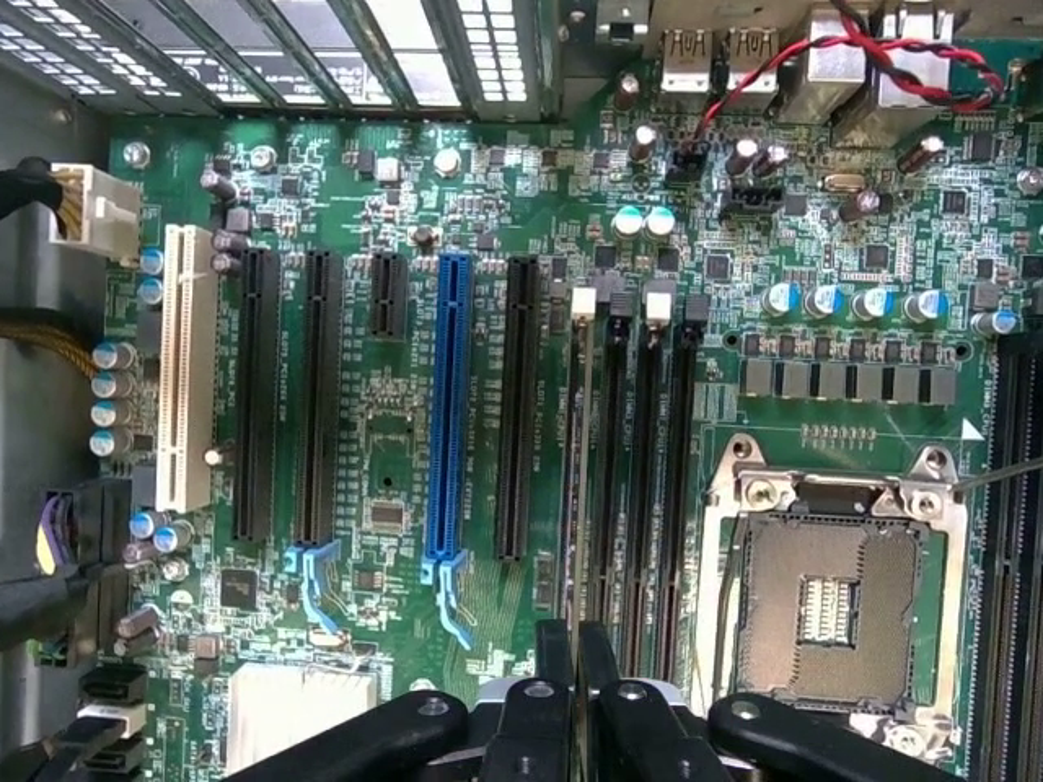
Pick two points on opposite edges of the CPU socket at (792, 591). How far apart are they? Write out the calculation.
True span ≈ 7.9 cm
Endpoints: (697, 584), (962, 604)
Span in pixels = √((962 − 697)² + (604 − 584)²) = 266 px
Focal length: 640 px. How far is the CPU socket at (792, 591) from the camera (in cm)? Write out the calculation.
Distance = focal length × true span ÷ span in pixels = 640 × 7.9 ÷ 266 = 19.0 cm
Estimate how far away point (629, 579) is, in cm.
19.5
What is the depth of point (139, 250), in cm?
20.5
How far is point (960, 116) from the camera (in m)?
0.187
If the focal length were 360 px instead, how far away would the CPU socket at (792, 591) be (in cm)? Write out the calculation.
Distance = focal length × true span ÷ span in pixels = 360 × 7.9 ÷ 266 = 10.7 cm
